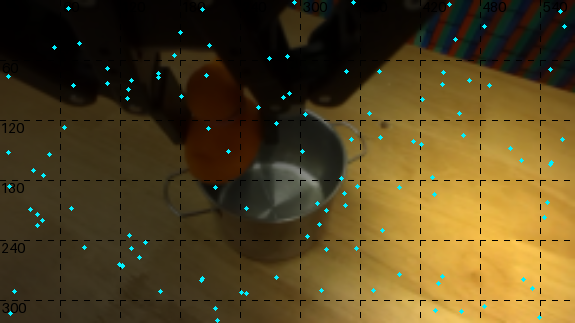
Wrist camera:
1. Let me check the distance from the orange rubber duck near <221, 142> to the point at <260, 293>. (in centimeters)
12.1 centimetres.
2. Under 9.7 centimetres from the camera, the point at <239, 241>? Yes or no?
No.
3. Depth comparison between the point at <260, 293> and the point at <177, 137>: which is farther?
The point at <260, 293>.
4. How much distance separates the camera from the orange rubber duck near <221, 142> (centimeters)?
15.2 centimetres.
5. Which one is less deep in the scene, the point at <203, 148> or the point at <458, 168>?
The point at <203, 148>.
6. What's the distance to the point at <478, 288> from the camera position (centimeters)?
23.0 centimetres.
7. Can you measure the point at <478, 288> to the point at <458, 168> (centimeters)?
10.8 centimetres.
